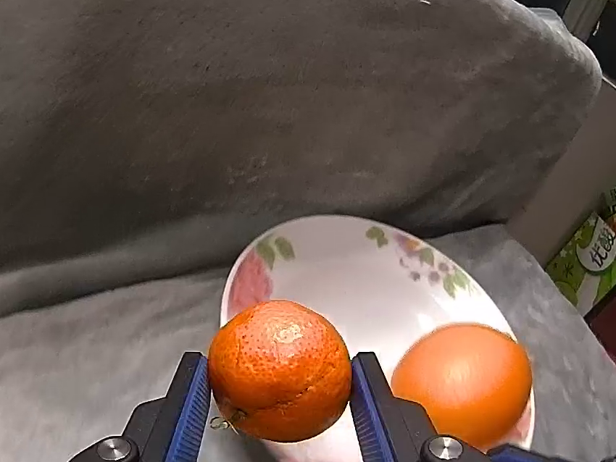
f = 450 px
Input: If you walked around to the far side and faced the camera, would the rough-skinned mandarin @ x=280, y=381 be on your left or right relative to the large smooth orange @ x=463, y=384?
Output: right
Input: Suppose the rough-skinned mandarin @ x=280, y=381 and the large smooth orange @ x=463, y=384 were shifted, keeping their distances from the camera, so it looked straight through both. Which would be at the back, the rough-skinned mandarin @ x=280, y=381 or the large smooth orange @ x=463, y=384?
Output: the large smooth orange
Input: To place a cup beside the rough-skinned mandarin @ x=280, y=381 on the side away from the large smooth orange @ x=463, y=384, should it go right or left of the rough-skinned mandarin @ x=280, y=381 in the image?
Output: left
Input: Someone ordered these by distance from the lens, farthest first: the rough-skinned mandarin @ x=280, y=381, then the large smooth orange @ x=463, y=384. Is that wrong or correct?
Output: wrong
